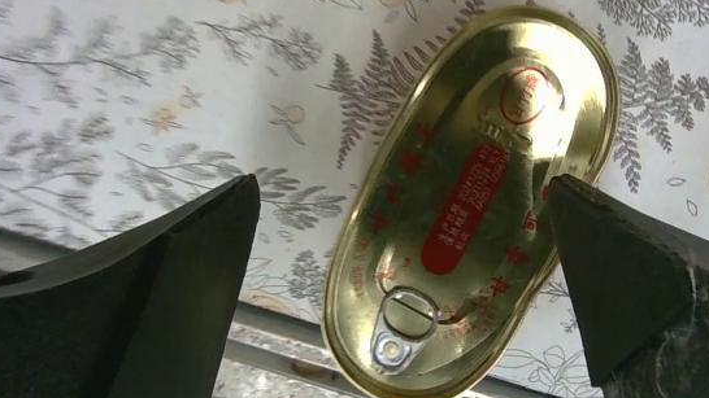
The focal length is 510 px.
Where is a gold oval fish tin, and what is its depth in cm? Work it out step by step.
Position in the image: (444, 256)
Edges: (375, 397), (559, 16)
Size in pixels = √((559 - 375)² + (397 - 16)²) = 423 px
Physical size ≈ 14.6 cm
Depth = focal length · physical size / size in pixels = 510 · 14.6 / 423 = 17.6 cm
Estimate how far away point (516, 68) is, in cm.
16.9
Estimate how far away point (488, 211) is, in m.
0.173
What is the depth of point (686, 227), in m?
0.203
